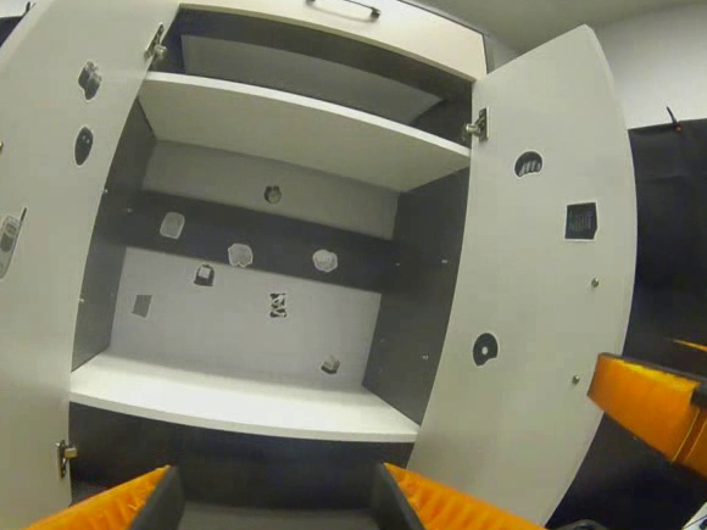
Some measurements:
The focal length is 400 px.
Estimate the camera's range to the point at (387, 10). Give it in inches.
19.5 inches
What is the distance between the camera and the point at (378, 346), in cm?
72.8 centimetres
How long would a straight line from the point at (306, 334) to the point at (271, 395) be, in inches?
7.7 inches
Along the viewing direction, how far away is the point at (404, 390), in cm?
59.3 centimetres
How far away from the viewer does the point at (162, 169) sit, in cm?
65.7 centimetres
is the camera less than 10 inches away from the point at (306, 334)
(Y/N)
N
